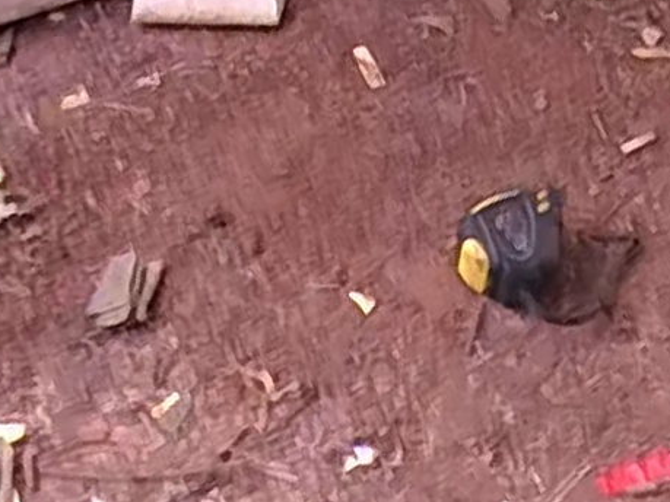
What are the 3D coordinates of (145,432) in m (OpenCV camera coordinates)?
(-0.113, 0.108, 0.692)

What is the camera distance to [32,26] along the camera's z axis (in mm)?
1054

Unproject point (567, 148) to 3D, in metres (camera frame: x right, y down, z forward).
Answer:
(0.171, -0.076, 0.808)

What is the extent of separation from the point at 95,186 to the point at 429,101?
26.8cm

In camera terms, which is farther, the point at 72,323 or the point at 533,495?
the point at 72,323

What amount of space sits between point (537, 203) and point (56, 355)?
32.7 cm

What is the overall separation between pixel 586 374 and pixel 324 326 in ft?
0.557

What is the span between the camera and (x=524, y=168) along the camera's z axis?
0.793m

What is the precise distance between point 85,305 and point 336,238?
6.79 inches

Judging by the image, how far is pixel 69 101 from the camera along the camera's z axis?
974mm

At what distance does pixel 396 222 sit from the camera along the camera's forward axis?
2.549ft

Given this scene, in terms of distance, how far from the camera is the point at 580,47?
901 mm

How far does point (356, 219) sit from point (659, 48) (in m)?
0.309

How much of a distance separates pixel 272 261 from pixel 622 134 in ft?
0.913

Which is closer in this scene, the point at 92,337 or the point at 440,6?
the point at 92,337

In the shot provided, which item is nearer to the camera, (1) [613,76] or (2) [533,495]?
(2) [533,495]

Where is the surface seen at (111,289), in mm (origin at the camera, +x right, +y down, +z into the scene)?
(-148, 25, 763)

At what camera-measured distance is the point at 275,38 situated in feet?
3.181

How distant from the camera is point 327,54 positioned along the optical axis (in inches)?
36.91

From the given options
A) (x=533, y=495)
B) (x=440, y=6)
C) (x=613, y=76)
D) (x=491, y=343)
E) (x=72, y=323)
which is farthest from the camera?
(x=440, y=6)

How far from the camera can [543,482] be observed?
623mm

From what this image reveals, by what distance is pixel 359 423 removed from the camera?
0.670m

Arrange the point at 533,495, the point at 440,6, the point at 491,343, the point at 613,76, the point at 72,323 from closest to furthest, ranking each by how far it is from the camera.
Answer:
the point at 533,495
the point at 491,343
the point at 72,323
the point at 613,76
the point at 440,6
